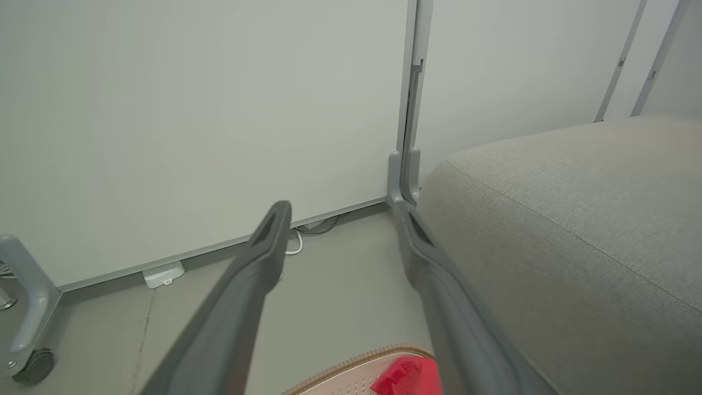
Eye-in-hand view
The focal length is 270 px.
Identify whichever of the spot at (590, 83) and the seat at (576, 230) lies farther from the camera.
The spot at (590, 83)

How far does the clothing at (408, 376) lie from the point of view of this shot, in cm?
37.9 cm

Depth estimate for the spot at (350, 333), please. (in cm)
58.5 cm

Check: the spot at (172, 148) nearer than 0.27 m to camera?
No

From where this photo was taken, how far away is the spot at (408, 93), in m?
0.776 m

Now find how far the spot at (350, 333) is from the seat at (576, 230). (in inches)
18.3 in

